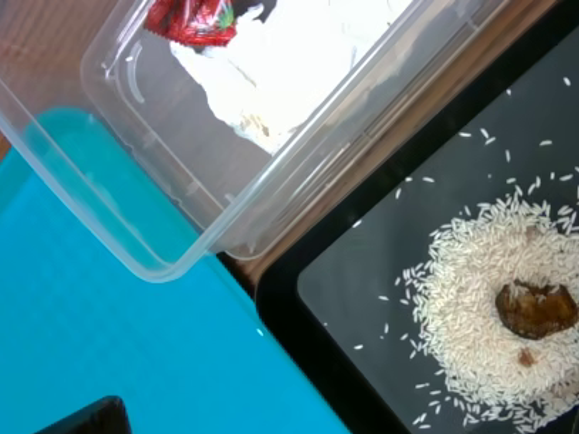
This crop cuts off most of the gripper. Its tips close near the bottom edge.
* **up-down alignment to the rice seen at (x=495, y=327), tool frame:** 3.2 inches down
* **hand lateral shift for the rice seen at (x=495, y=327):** 3.4 inches right
